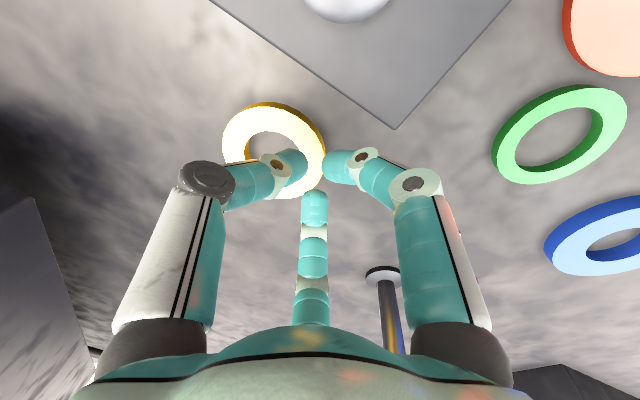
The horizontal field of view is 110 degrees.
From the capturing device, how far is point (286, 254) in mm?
258

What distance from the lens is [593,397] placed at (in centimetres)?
36.6

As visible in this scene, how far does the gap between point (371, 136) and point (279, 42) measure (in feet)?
0.270

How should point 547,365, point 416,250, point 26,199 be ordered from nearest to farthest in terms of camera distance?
point 416,250 → point 26,199 → point 547,365

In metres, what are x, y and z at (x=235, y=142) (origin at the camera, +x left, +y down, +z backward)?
(0.060, -0.041, -0.160)

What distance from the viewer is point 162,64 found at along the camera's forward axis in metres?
0.141

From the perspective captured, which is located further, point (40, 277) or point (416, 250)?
point (40, 277)

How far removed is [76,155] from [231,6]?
0.664 feet

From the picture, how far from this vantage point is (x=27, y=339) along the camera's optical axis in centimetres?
22.0

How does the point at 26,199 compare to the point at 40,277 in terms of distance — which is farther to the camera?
the point at 40,277

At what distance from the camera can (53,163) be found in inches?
7.98

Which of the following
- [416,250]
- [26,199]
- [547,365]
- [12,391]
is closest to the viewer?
[416,250]

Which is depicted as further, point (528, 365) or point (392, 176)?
point (528, 365)

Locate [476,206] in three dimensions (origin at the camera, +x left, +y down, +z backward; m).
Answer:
(-0.131, 0.005, -0.189)

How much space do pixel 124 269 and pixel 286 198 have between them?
0.295m

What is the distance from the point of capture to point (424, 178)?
0.259ft

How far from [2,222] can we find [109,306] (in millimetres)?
380

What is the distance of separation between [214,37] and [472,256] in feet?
0.926

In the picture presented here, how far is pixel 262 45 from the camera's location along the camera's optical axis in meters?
0.130

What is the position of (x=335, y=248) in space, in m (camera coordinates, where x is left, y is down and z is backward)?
(-0.017, 0.052, -0.242)

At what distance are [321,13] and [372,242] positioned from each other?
190 millimetres

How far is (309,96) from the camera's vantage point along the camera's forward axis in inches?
5.72

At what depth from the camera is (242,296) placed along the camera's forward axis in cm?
33.6
